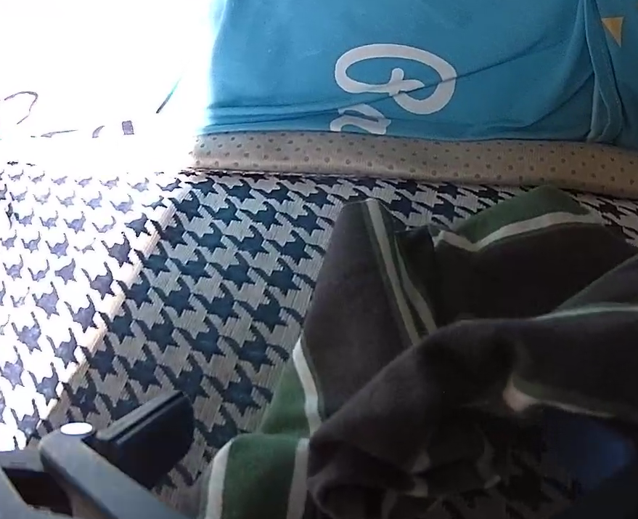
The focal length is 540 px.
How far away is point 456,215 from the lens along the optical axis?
0.968 ft

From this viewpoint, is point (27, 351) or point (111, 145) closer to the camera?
point (27, 351)

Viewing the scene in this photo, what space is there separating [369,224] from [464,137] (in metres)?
0.125

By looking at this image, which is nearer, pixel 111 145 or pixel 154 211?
pixel 154 211

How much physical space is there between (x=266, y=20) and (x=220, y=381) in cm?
23.2

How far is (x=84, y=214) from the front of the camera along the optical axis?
0.329 meters

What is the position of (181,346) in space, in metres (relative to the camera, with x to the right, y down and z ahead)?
(-0.067, 0.041, 0.253)

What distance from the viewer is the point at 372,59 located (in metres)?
0.329

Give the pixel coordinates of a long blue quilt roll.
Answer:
(429, 22)

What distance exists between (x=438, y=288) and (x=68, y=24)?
34.4cm

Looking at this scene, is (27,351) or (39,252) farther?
(39,252)

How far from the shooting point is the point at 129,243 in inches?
12.00

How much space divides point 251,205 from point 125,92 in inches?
5.96

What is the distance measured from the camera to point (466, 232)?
0.837 ft

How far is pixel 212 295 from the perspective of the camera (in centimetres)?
27.4

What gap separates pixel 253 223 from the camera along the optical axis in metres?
0.309

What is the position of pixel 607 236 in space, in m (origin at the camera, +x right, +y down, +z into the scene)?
(0.134, -0.011, 0.227)

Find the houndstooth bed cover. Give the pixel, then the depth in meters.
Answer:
[138,277], 0.288 meters

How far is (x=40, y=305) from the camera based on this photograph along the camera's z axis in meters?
0.278
